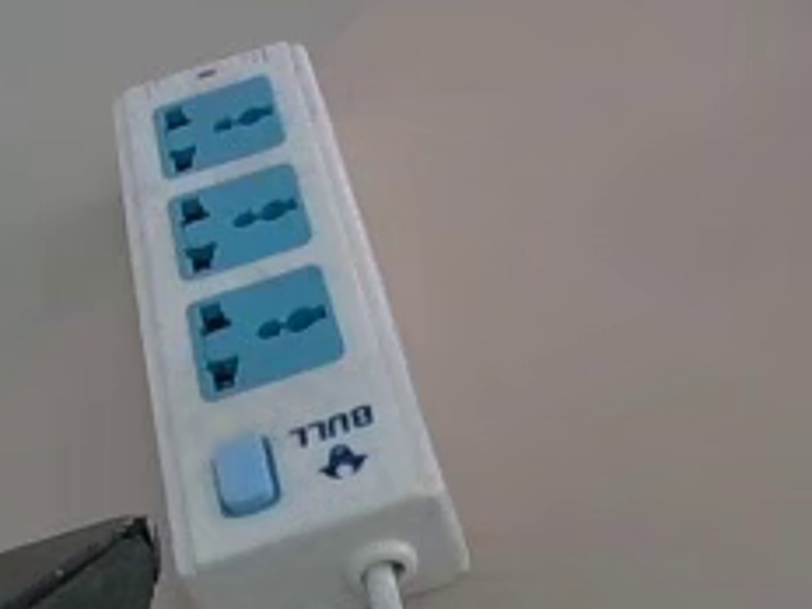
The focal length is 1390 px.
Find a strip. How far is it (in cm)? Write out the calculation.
Position in the image: (271, 348)
Edge pixels: (152, 397), (389, 322)
Apparent span = sqrt((389 - 152)**2 + (397 - 322)**2) = 249 px
Actual span ~ 5.0 cm
Depth = focal length * actual span / apparent span = 1390 * 5.0 / 249 = 27.9 cm
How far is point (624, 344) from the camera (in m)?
0.331
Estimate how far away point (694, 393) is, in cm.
31.8
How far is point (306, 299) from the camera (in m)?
0.285
